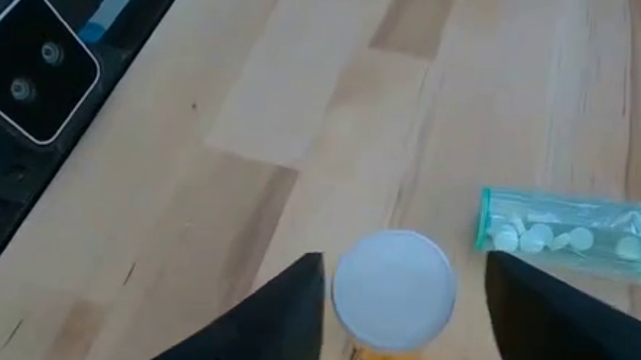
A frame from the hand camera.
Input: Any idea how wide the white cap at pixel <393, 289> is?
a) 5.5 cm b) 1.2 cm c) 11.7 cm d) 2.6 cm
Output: d) 2.6 cm
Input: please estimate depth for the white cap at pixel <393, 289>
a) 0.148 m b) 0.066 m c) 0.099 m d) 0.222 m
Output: c) 0.099 m
